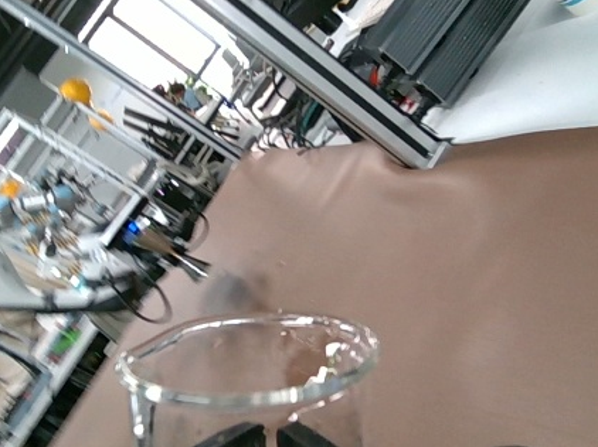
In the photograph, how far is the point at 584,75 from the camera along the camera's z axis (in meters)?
0.508

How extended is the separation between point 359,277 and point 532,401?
30.5 centimetres

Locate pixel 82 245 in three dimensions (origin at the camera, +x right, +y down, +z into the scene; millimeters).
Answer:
(-330, 34, 843)

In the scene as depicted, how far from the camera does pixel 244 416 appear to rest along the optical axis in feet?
0.314

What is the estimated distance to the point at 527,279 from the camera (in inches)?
15.99

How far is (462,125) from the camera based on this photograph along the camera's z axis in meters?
0.662

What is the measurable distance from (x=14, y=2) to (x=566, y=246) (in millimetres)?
1625

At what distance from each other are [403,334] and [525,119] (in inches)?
9.99

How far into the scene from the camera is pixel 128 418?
111.1 centimetres

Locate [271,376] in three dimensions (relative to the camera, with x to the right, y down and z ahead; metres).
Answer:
(-0.007, 0.037, 0.131)

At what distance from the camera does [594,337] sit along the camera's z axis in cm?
33.1

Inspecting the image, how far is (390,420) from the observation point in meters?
0.448

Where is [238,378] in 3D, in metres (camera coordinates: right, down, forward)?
(-0.014, 0.037, 0.130)

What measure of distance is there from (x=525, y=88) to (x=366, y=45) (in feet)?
0.809

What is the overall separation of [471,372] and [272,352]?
0.310 m

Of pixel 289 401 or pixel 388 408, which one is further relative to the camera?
pixel 388 408

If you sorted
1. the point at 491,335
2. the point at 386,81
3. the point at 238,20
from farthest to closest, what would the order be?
the point at 386,81, the point at 238,20, the point at 491,335

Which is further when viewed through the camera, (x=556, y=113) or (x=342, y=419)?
(x=556, y=113)

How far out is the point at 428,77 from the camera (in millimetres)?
699

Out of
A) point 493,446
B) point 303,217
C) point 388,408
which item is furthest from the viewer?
point 303,217

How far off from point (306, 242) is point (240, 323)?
2.298ft

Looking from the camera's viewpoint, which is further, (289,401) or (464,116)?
(464,116)

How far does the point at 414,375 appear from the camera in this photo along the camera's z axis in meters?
0.453
